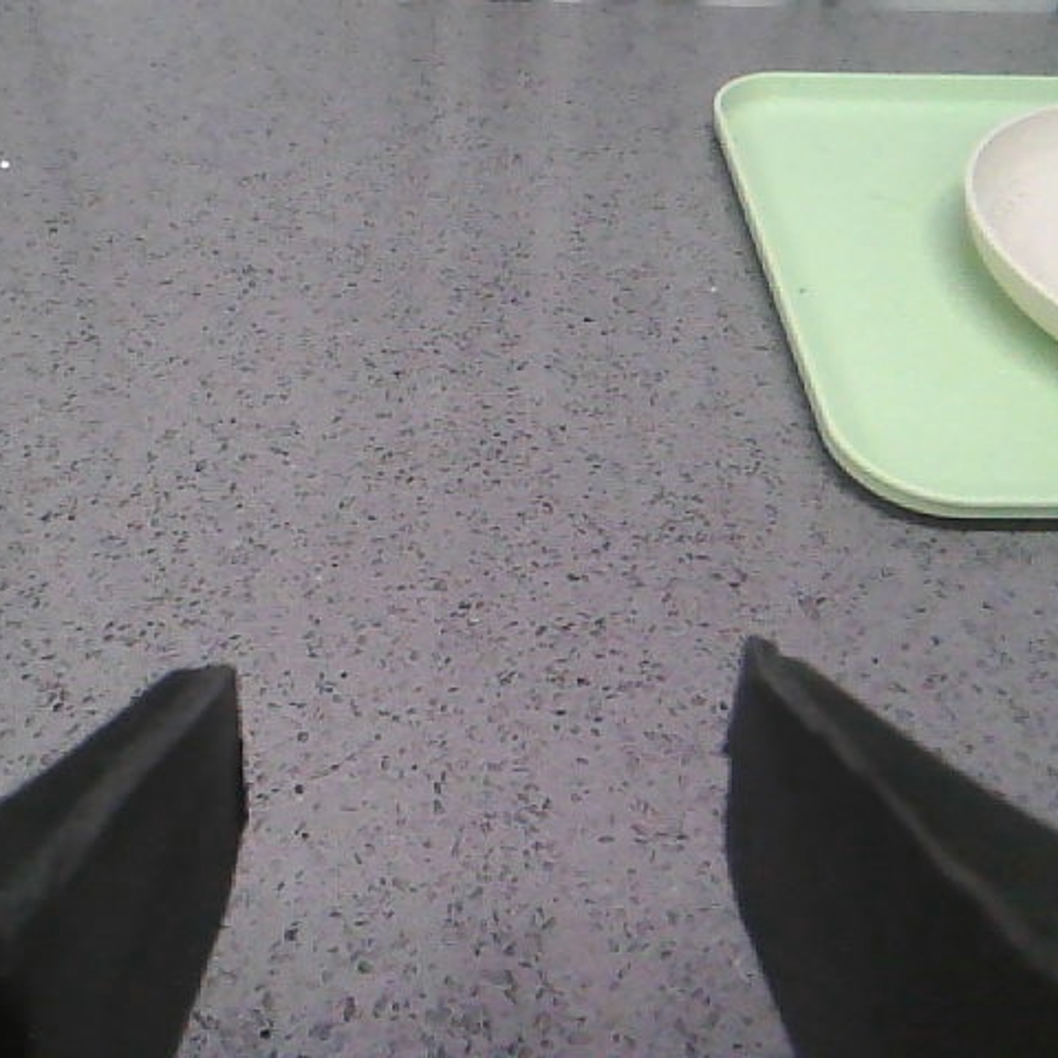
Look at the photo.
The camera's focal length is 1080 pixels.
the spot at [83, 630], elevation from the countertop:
0.000 m
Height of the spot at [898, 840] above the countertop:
0.155 m
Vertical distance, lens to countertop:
0.231 m
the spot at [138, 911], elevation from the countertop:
0.144 m
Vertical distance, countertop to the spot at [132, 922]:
0.145 m
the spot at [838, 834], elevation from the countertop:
0.146 m
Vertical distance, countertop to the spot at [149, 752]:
0.148 m
